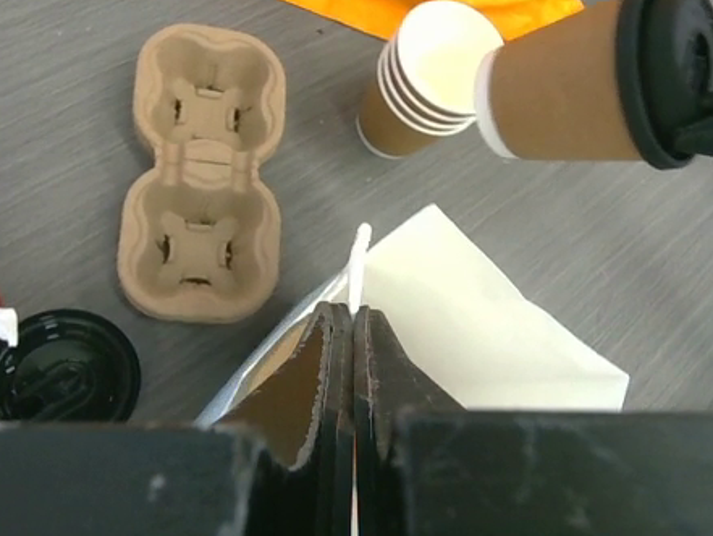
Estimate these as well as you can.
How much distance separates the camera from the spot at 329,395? 4 inches
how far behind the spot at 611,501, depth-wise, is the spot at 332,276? 19 inches
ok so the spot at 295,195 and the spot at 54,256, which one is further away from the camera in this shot The spot at 295,195
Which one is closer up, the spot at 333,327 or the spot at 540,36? The spot at 333,327
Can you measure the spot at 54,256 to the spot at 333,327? 16 inches
